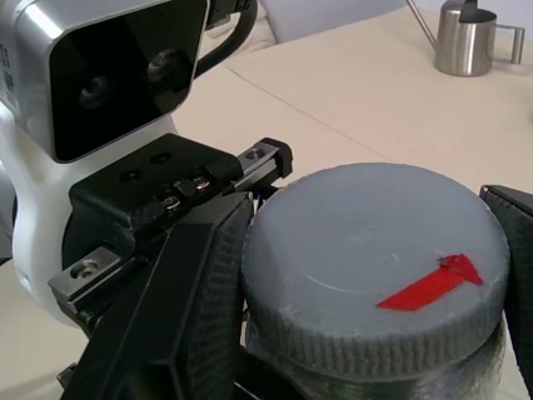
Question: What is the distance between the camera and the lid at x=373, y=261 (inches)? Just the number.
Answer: 3.3

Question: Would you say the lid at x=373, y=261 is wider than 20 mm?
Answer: yep

